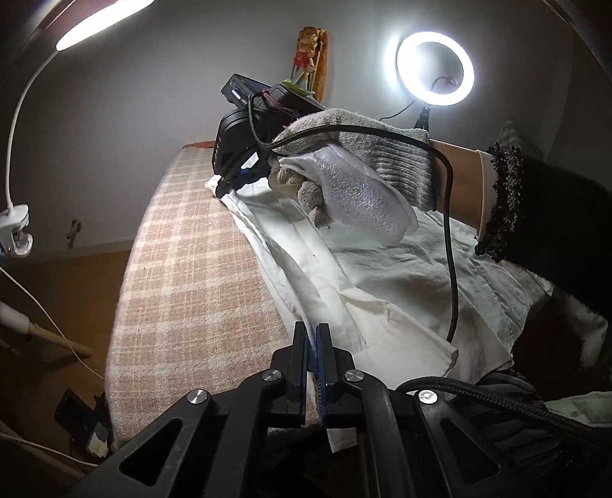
[INFO] pixel (144, 192) depth value: 0.579 metres
[INFO] pixel (153, 238) to the pink plaid cloth @ (197, 269) straight line: 0.088 metres
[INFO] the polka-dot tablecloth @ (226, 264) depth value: Not visible
[INFO] white garment pixel: (382, 277)
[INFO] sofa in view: NO
